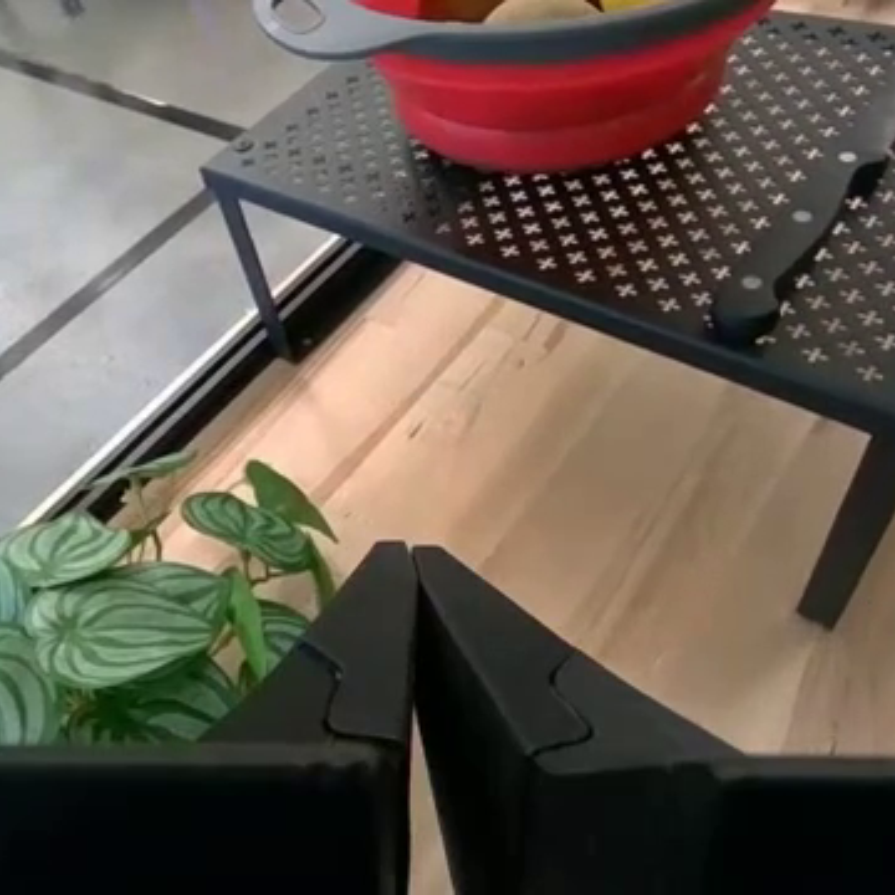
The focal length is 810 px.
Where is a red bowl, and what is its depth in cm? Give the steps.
Location: (560, 115)
Opposite edges: (404, 121), (722, 77)
Size in pixels = √((722 - 404)² + (121 - 77)²) = 321 px
True size ≈ 12.4 cm
Depth = focal length × true size / size in pixels = 810 × 12.4 / 321 = 31.3 cm
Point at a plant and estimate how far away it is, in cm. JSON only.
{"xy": [58, 635], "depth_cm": 24.4}
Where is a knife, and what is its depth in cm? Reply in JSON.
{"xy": [749, 299], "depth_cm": 25.6}
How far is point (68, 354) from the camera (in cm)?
190.7
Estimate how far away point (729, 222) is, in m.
0.297
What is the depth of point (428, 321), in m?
0.488
